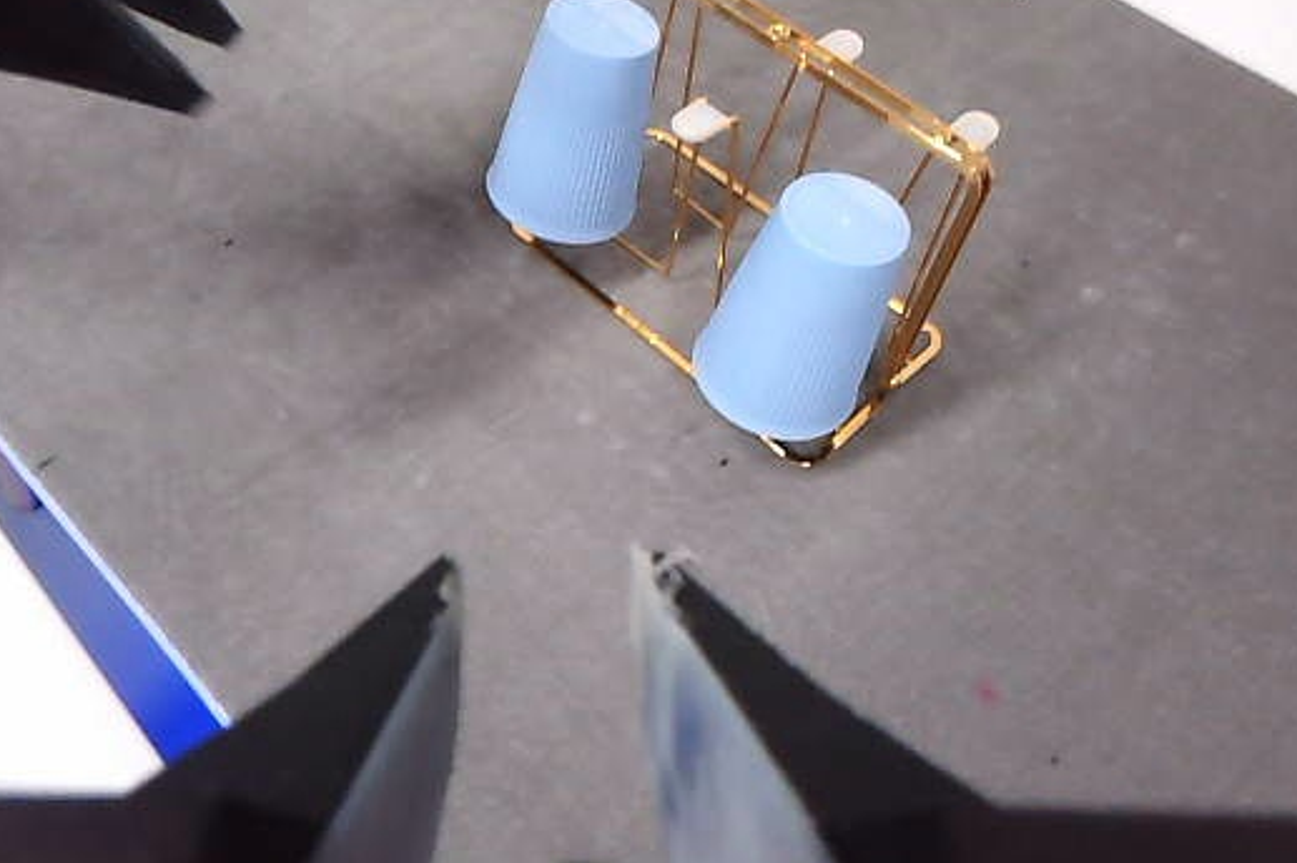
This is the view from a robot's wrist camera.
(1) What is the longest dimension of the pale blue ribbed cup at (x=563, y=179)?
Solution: About 12.2 centimetres.
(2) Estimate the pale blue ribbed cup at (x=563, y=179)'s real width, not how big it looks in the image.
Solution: About 6.4 centimetres.
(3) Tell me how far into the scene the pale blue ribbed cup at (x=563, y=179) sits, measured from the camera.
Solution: About 54.8 centimetres.
